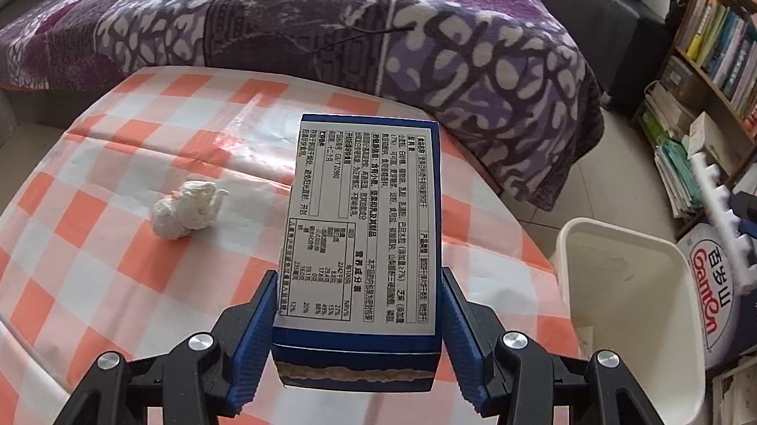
Of the crumpled white tissue seen at (185, 209) and the blue carton seen at (365, 233), nearest the camera position is the blue carton.
Between the bin seen at (629, 303) and the checked table seen at (96, 324), the one closer to the camera is the checked table.
The true width of the blue carton seen at (365, 233) is five centimetres.
Judging by eye, the purple blanket seen at (312, 1) is thirty-seven centimetres from the camera.
